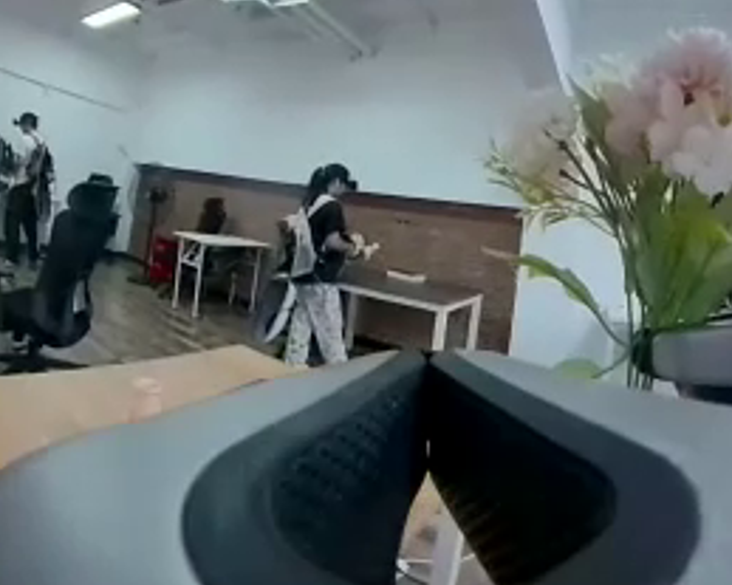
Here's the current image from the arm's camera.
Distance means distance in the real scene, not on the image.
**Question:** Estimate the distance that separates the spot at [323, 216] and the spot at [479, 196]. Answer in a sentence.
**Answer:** The spot at [479, 196] lies at a distance from the spot at [323, 216] of about 131 cm.

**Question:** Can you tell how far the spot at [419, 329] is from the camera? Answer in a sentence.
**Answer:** From where the picture was taken, the spot at [419, 329] is about 365 cm away.

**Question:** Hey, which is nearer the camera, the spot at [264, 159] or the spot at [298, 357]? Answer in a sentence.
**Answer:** Of the spot at [264, 159] and the spot at [298, 357], the lower depth value goes to the spot at [298, 357].

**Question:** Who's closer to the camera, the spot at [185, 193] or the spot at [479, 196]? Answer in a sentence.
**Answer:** Depth-wise, of the spot at [185, 193] and the spot at [479, 196], the nearer is the spot at [479, 196].

